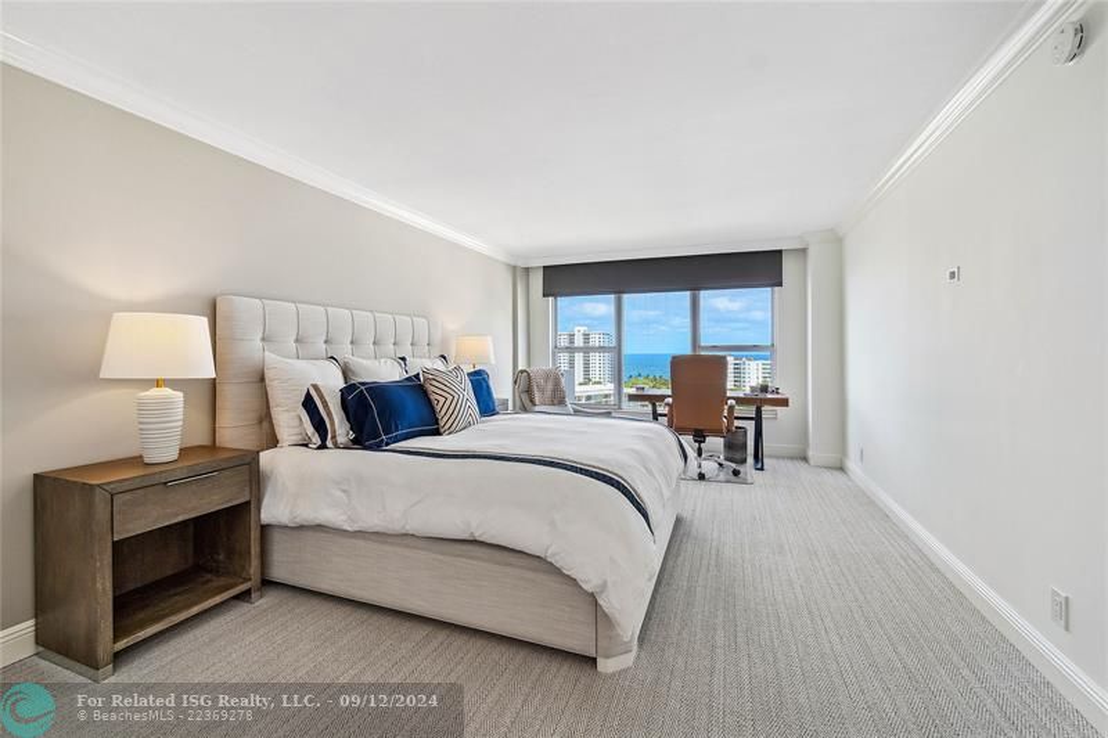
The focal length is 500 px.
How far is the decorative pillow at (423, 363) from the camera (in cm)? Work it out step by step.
Opposite edges: (403, 366), (447, 358)
Real span ~ 33.8 cm
Apparent span = sqrt((447 - 403)**2 + (366 - 358)**2) = 45 px
Distance = focal length * real span / apparent span = 500 * 33.8 / 45 = 375.6 cm
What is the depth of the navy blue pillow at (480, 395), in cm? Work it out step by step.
Opposite edges: (477, 368), (491, 416)
Real span ~ 36.5 cm
Apparent span = sqrt((491 - 477)**2 + (416 - 368)**2) = 50 px
Distance = focal length * real span / apparent span = 500 * 36.5 / 50 = 365.0 cm
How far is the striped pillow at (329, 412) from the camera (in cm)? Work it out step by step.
Opposite edges: (315, 383), (332, 448)
Real span ~ 34.3 cm
Apparent span = sqrt((332 - 315)**2 + (448 - 383)**2) = 67 px
Distance = focal length * real span / apparent span = 500 * 34.3 / 67 = 256.0 cm
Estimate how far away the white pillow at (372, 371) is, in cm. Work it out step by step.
Opposite edges: (342, 369), (403, 367)
Real span ~ 37.7 cm
Apparent span = sqrt((403 - 342)**2 + (369 - 367)**2) = 61 px
Distance = focal length * real span / apparent span = 500 * 37.7 / 61 = 309.0 cm
